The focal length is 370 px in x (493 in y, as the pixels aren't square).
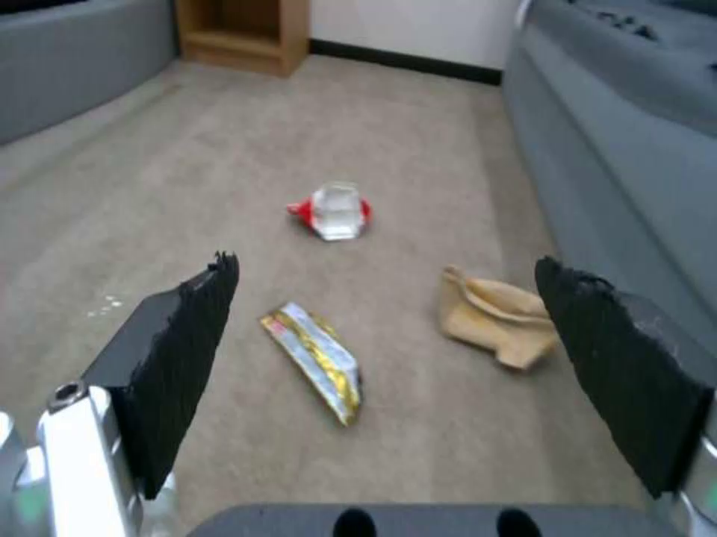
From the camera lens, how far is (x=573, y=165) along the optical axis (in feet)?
2.259

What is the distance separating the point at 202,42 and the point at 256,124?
0.510 m

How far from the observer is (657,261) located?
43.4 cm

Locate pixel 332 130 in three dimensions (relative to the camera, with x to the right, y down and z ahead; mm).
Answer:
(-78, -305, 1042)

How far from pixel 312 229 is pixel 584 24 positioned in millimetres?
621

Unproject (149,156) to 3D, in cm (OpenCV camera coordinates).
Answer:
(-49.3, -20.4, 84.9)

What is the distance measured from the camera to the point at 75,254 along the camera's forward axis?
0.603m

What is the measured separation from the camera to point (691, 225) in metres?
0.379

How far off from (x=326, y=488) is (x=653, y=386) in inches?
14.39

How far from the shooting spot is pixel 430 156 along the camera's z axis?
3.251 ft

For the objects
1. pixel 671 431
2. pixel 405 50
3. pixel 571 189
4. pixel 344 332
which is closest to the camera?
pixel 671 431

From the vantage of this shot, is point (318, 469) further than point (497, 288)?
No

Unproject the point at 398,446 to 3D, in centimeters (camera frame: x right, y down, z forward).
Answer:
(4.6, 15.7, 43.4)

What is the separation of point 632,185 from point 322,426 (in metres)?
0.475

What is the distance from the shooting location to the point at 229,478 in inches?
15.43

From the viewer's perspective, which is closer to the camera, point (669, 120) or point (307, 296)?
point (669, 120)

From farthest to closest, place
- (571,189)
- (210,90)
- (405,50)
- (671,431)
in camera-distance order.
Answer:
(405,50) → (210,90) → (571,189) → (671,431)

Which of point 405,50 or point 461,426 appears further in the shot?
point 405,50

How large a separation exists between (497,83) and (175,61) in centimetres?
126.2

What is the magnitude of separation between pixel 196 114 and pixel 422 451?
947 mm

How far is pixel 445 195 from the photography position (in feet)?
2.800

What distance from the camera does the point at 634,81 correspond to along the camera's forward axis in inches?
20.70

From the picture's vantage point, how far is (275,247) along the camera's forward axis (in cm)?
66.2
